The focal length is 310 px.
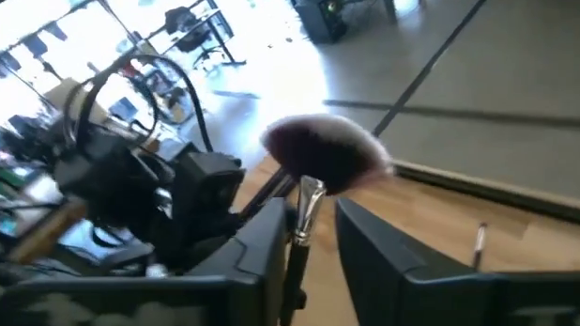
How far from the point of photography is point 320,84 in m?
2.989

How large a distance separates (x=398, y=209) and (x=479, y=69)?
1.952 metres

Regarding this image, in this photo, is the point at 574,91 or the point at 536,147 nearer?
the point at 536,147

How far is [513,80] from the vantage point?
72.75 inches

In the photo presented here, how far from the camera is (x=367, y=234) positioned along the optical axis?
7.7cm

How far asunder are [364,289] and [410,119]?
212.5 centimetres

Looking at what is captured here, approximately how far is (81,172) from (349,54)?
3.200m

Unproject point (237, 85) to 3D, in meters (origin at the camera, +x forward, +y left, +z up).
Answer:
(4.022, 0.688, 1.028)

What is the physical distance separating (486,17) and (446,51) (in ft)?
1.514

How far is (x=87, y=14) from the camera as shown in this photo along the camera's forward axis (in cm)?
381.8

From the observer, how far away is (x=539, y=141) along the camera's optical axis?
1494 mm

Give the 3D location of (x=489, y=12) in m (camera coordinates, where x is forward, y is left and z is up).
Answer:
(2.473, -1.621, 1.220)

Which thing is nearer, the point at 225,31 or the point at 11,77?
the point at 11,77

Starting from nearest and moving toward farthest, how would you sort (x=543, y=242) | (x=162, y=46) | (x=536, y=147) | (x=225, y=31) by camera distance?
(x=543, y=242), (x=536, y=147), (x=162, y=46), (x=225, y=31)

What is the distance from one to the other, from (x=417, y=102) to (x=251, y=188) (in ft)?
5.600

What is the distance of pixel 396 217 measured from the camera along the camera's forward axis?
0.568m

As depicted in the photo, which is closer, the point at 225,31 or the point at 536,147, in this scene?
the point at 536,147

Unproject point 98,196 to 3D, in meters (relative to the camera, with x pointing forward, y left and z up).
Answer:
(0.248, 0.158, -0.028)

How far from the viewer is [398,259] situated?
6.4cm

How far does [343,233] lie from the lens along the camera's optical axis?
0.310 feet

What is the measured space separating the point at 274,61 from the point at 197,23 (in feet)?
4.622

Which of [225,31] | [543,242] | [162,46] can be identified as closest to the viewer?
[543,242]

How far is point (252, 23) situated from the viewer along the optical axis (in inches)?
184.81
